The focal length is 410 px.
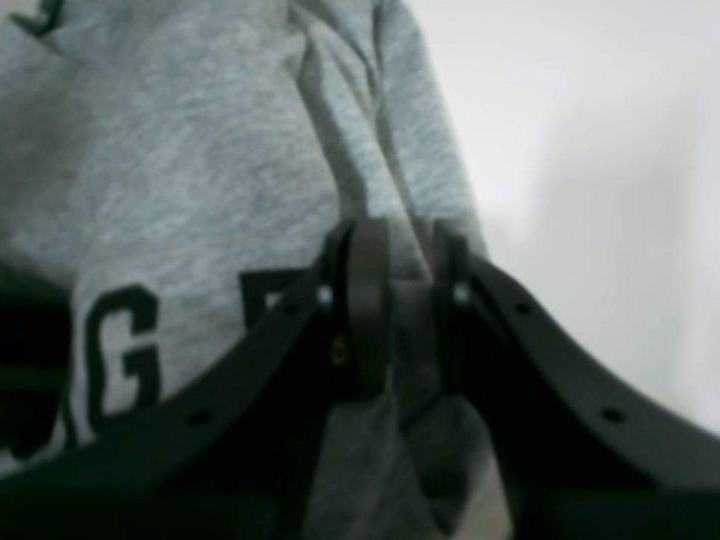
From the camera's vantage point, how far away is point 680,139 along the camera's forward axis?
116 mm

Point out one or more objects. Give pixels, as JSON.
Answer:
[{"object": "T-shirt", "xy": [173, 165]}]

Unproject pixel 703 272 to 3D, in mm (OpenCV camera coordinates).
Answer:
(93, 1, 100)

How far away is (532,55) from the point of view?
0.15m

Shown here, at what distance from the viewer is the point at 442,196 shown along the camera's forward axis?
0.404 feet

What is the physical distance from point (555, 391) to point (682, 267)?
7.7 cm

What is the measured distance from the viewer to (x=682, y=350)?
0.10m

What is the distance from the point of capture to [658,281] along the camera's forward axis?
0.341ft

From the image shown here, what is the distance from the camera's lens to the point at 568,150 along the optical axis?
0.420ft

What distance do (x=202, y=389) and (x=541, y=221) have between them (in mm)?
103

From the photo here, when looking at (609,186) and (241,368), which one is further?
(609,186)

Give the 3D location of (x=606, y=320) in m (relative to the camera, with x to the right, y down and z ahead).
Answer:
(0.067, 0.014, 0.105)

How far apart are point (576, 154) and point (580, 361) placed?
89mm

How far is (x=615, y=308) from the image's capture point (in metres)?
0.10

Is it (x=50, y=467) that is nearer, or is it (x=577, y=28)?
(x=50, y=467)

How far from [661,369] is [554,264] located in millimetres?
38

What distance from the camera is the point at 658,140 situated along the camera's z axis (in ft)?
0.39

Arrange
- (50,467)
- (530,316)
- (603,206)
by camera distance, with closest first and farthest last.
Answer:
(50,467) < (530,316) < (603,206)
